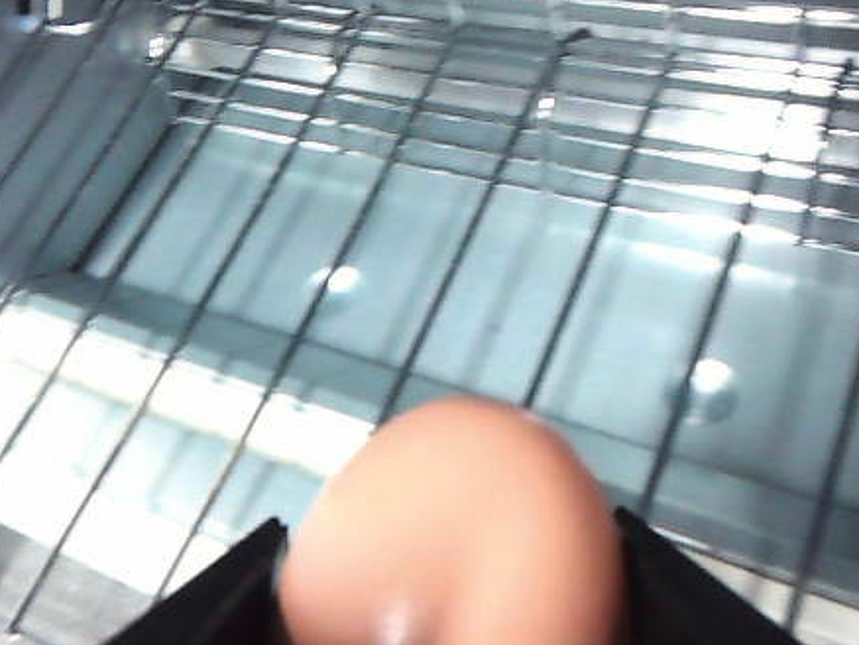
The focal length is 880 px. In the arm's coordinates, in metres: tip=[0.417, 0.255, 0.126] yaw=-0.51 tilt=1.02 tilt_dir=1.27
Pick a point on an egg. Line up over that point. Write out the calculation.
Egg: pixel (453, 592)
Where the gripper would land: (451, 542)
Gap right in the picture ≈ 0.009 m
Gap up in the picture ≈ -0.017 m
Picture right, in the arm's axes = (cos(yaw), sin(yaw)) = (cos(-0.51), sin(-0.51)) = (0.873, -0.488)
Picture up, in the arm's axes = (-sin(yaw), cos(yaw)) = (0.488, 0.873)
Move = gap right × picture right + gap up × picture up = 0.009 × (0.873, -0.488) + (-0.017) × (0.488, 0.873) = (0.000, -0.019) m
New position = tip + move = (0.417, 0.255) + (0.000, -0.019) = (0.417, 0.236) m
Length of the move = √(0.000² + (-0.019)²) = 0.019 m
Lined up already (within 0.02 m)? 0.019 < 0.02, so yes
